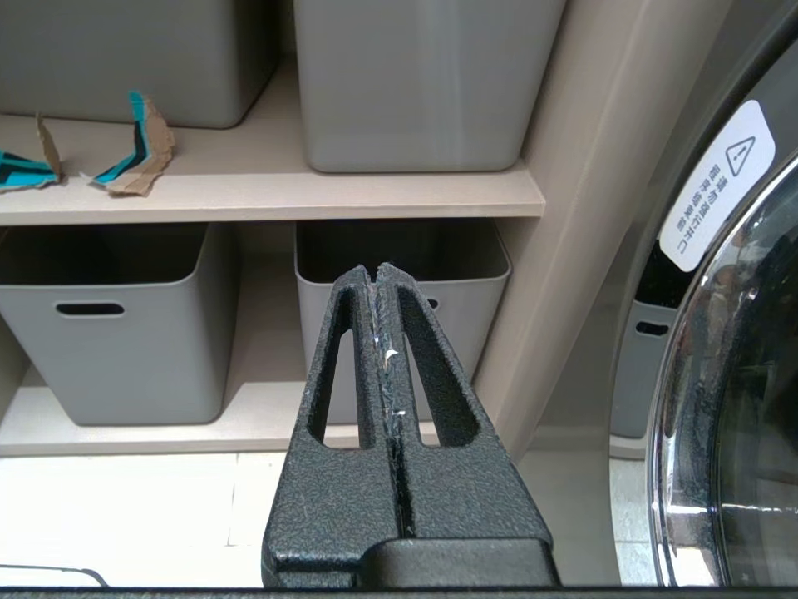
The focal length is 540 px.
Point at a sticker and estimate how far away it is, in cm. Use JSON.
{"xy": [738, 156], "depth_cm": 29.4}
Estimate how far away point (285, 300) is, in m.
1.008
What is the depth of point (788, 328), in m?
0.287
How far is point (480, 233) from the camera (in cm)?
72.1
